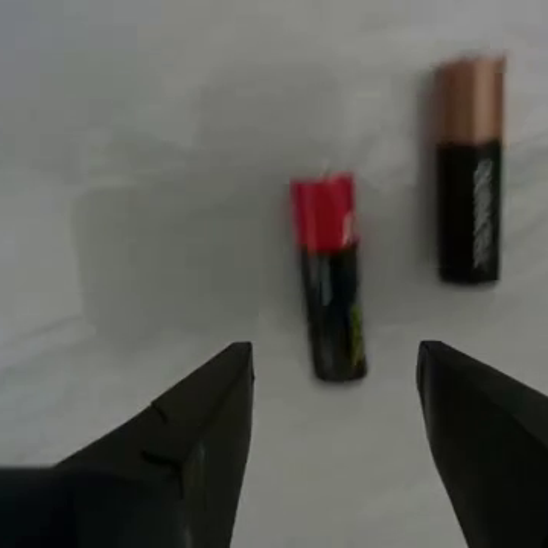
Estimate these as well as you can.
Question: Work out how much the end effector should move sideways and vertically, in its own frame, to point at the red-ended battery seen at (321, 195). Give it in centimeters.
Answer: Left: 0.2 centimeters; up: 3.4 centimeters

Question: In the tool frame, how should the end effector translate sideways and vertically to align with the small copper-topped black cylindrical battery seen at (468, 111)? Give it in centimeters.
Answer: Right: 3.1 centimeters; up: 5.3 centimeters

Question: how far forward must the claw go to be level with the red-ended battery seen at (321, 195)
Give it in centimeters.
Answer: 1.7 centimeters

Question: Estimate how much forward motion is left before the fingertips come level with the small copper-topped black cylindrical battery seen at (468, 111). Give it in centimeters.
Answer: 2.1 centimeters

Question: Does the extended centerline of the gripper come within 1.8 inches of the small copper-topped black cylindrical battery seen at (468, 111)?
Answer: No

